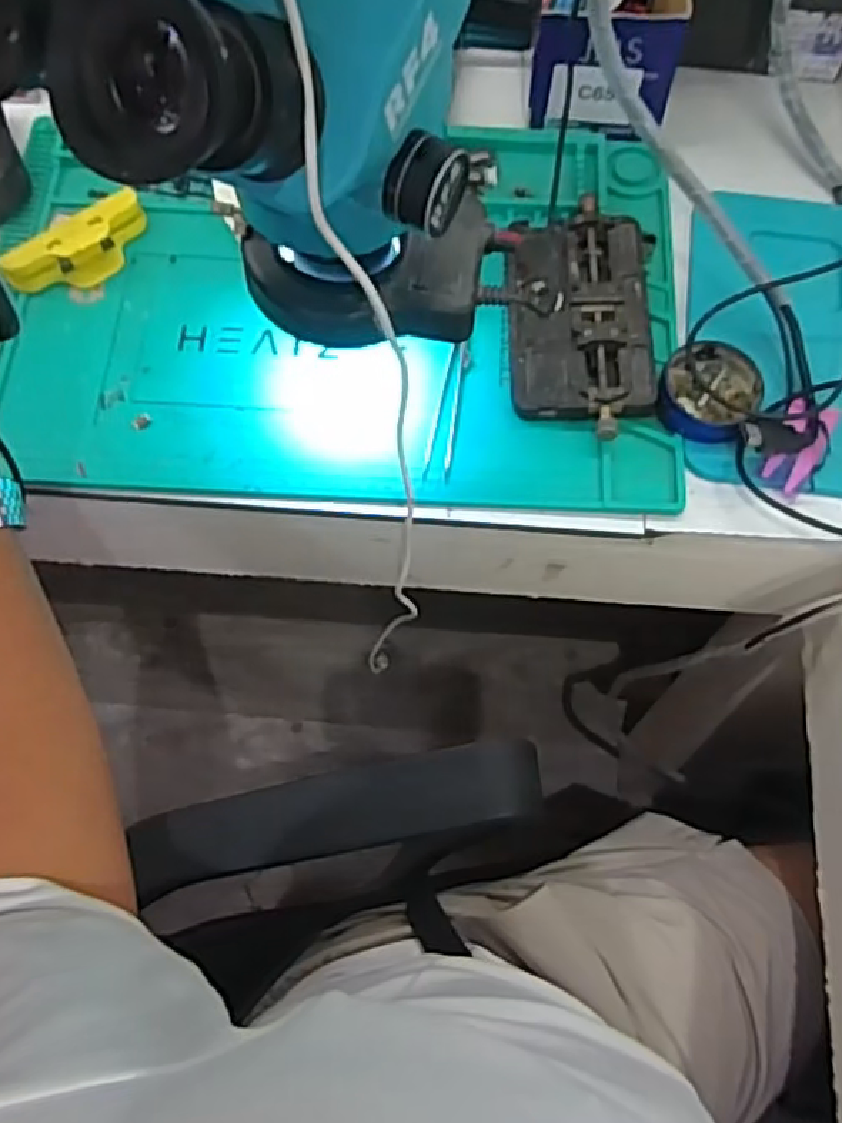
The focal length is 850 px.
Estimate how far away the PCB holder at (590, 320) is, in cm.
54.2
